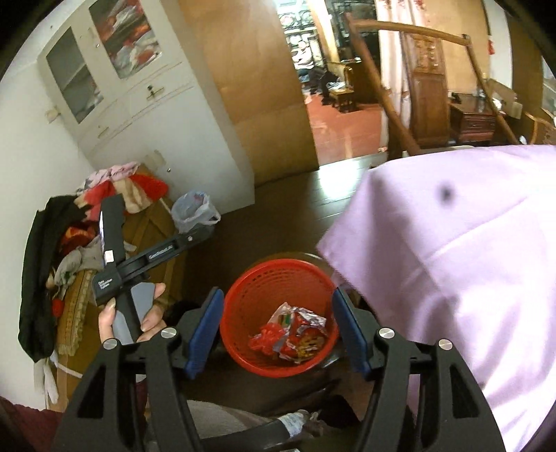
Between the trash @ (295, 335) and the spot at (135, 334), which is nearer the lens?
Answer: spot at (135, 334)
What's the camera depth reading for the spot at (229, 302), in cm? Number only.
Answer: 37.3
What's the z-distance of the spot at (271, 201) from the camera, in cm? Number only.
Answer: 140.3
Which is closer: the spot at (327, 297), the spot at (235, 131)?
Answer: spot at (327, 297)
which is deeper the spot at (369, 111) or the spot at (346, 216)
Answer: spot at (369, 111)
